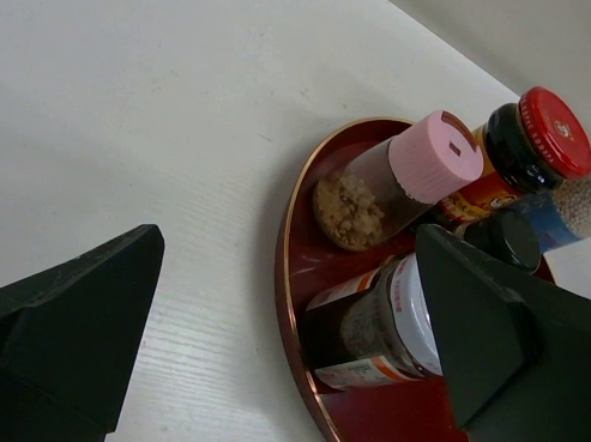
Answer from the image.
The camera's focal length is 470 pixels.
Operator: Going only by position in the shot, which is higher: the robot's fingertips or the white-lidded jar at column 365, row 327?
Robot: The robot's fingertips.
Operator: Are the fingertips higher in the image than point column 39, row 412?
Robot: Yes.
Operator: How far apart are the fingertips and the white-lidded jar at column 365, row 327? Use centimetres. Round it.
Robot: 11
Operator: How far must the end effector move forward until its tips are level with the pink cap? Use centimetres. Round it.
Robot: 9
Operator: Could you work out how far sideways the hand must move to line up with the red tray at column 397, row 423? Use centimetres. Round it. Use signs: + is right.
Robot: 7
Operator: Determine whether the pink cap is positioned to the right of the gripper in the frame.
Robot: Yes.
